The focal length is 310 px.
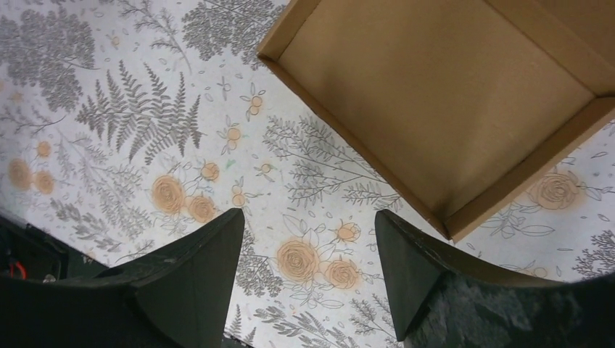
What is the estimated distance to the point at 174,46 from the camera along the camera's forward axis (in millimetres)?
289

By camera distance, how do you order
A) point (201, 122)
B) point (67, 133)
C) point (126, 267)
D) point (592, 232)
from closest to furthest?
point (126, 267), point (592, 232), point (201, 122), point (67, 133)

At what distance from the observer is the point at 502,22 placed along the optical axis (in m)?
0.213

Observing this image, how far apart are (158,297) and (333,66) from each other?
220 mm

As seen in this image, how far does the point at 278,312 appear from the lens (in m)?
0.299

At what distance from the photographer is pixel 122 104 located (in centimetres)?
31.5

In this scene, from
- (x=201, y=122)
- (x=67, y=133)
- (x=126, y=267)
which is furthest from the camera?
(x=67, y=133)

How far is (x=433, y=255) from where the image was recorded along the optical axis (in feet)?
0.291

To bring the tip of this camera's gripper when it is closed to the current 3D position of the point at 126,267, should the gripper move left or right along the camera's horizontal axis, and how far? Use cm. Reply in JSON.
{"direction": "left", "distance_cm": 4.6}

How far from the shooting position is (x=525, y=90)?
0.215 meters

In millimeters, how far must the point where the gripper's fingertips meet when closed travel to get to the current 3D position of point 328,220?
124

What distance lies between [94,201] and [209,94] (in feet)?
0.624

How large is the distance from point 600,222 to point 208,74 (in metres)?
0.326

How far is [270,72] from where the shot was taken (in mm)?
267

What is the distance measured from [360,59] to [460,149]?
10.3 centimetres

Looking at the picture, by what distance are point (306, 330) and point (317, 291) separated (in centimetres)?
4.3

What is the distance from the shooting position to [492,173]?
0.229 meters

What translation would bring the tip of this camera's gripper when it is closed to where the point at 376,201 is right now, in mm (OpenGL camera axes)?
(54, -2, -108)

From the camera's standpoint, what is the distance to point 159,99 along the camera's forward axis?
0.302 meters

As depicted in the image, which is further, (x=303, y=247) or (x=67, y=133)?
(x=67, y=133)

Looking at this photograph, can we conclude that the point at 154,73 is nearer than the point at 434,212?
No

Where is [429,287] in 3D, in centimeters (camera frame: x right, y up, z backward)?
(3.2, -2.9, -8.3)

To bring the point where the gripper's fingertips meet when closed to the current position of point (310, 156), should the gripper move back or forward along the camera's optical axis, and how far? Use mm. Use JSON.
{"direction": "forward", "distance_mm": 118}

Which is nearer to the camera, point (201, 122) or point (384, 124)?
point (384, 124)

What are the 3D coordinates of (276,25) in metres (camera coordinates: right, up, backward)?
(-0.024, 0.109, -0.224)

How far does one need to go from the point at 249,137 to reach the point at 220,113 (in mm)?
36

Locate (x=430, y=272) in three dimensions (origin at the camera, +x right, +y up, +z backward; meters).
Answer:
(0.032, -0.025, -0.082)
